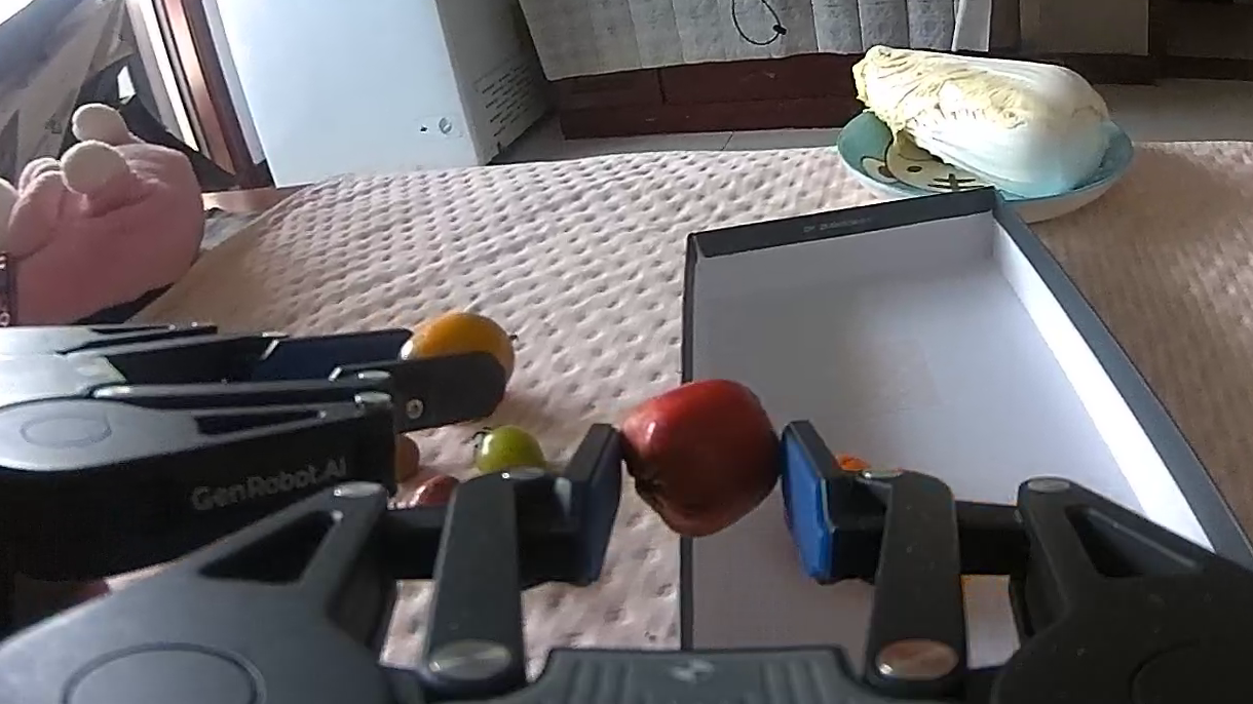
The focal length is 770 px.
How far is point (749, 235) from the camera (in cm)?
41.3
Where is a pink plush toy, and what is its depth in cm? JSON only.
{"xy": [79, 230], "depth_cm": 48.7}
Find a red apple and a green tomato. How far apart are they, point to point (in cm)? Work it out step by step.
Red apple: pixel (700, 471), depth ≈ 13.6 cm
Green tomato: pixel (510, 447), depth ≈ 31.4 cm
Offset across the image ≈ 9.2 cm
Depth offset = 31.4 - 13.6 = 17.8 cm
Distance = sqrt(offset across the image^2 + depth offset^2) = sqrt(9.2^2 + 17.8^2) = 20.0 cm
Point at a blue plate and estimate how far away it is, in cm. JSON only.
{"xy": [1075, 199], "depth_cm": 41.6}
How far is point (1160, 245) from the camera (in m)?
0.40
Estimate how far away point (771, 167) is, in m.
0.57
